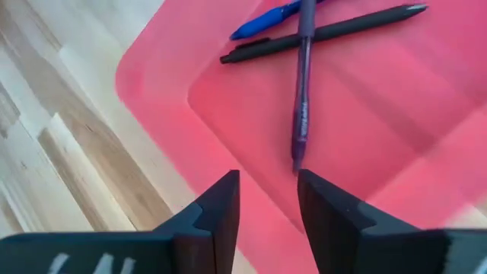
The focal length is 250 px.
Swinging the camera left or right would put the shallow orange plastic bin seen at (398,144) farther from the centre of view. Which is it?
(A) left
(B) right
(A)
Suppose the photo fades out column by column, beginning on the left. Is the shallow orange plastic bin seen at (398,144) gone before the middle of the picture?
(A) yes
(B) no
(B)
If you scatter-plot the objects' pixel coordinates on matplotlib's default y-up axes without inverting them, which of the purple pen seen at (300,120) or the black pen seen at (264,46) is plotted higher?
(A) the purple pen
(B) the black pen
(A)
